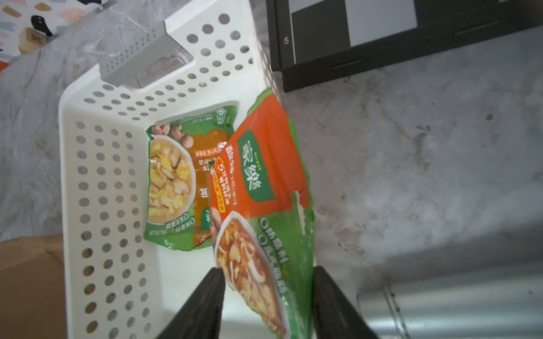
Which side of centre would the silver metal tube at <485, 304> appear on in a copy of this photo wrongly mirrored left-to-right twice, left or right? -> right
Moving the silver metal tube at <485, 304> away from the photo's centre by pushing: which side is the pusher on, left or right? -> left
